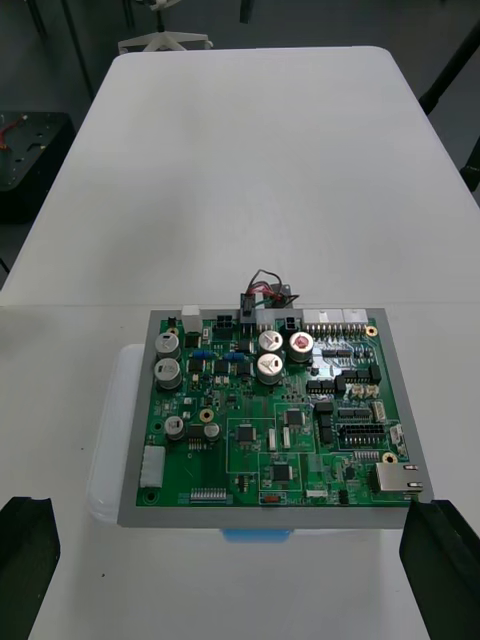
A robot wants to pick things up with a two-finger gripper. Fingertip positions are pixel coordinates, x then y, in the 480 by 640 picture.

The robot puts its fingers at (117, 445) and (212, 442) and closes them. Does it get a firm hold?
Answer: No

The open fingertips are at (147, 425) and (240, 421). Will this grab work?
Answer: Yes

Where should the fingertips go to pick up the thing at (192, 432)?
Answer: [[190, 457], [196, 408]]

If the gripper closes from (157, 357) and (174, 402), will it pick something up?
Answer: No

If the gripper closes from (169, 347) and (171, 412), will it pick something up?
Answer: No

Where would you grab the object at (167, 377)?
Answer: [[139, 370], [201, 384]]

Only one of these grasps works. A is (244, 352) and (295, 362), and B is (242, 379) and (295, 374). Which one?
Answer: B

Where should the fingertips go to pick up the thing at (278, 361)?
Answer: [[242, 370], [295, 375]]

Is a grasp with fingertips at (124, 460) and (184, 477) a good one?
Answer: Yes

